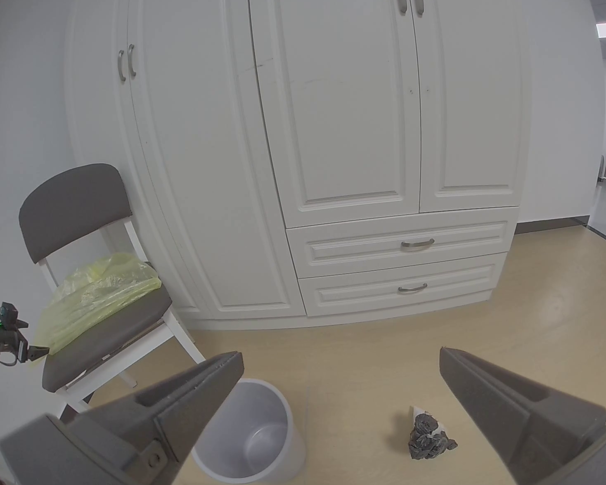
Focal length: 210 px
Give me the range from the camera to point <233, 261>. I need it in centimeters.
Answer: 71.0 cm.
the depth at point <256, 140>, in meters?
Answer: 0.524 m.
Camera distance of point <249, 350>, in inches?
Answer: 31.3 in.
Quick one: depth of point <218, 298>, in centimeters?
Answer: 80.4 cm.
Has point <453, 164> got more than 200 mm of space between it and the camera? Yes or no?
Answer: Yes.
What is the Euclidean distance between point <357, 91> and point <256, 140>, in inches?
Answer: 10.9 in.
